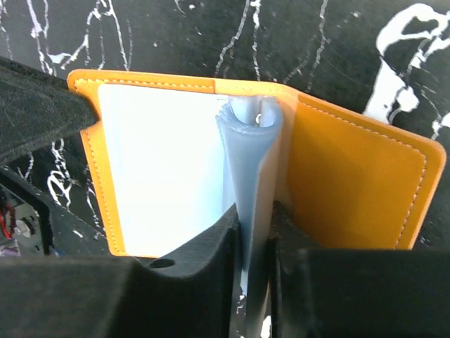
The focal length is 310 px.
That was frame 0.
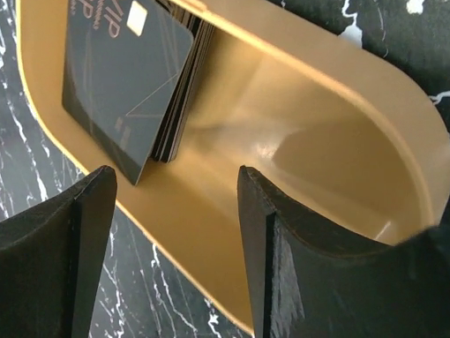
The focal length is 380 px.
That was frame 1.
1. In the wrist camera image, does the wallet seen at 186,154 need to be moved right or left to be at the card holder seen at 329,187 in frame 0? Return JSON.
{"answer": "right"}
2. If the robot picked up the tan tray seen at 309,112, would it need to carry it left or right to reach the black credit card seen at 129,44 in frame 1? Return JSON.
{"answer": "left"}
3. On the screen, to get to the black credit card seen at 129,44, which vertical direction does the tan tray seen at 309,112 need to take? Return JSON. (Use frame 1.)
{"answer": "up"}
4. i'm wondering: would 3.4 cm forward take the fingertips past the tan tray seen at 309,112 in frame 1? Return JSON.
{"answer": true}
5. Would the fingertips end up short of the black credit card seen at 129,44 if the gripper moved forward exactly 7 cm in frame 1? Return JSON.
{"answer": false}
